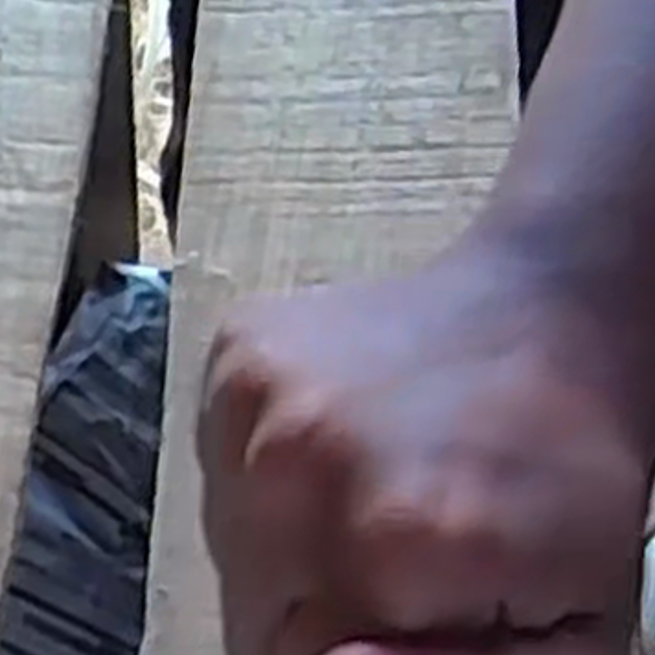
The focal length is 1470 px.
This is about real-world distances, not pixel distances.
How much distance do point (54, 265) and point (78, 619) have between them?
0.270 metres

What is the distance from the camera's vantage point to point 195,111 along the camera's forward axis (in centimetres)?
41.2

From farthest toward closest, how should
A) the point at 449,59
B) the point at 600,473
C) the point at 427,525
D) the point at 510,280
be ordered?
the point at 449,59 > the point at 510,280 > the point at 600,473 > the point at 427,525

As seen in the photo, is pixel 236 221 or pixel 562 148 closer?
pixel 562 148

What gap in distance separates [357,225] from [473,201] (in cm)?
3.2

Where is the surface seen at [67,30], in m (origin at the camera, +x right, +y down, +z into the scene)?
(-0.075, -0.086, 0.426)

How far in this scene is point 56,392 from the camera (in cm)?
63.3

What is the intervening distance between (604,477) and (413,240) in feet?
0.443

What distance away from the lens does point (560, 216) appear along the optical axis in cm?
30.1

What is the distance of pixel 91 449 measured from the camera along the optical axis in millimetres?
634

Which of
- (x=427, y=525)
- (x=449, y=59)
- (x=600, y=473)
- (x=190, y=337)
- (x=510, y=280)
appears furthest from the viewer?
(x=449, y=59)

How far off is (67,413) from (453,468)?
40.9 cm

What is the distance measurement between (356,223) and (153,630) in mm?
116

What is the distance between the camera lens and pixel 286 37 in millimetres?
422

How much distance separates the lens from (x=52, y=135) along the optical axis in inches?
16.04

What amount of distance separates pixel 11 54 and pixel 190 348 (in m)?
0.111

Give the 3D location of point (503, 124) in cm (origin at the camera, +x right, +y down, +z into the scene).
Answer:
(4.8, -5.6, 40.1)

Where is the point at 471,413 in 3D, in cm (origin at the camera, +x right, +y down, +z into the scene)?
(2.5, 1.5, 25.7)

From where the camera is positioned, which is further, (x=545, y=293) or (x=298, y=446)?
(x=545, y=293)

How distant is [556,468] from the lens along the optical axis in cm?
25.6

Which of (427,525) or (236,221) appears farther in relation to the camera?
(236,221)

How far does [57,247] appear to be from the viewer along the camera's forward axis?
0.389 metres

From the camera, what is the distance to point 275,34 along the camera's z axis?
423 millimetres
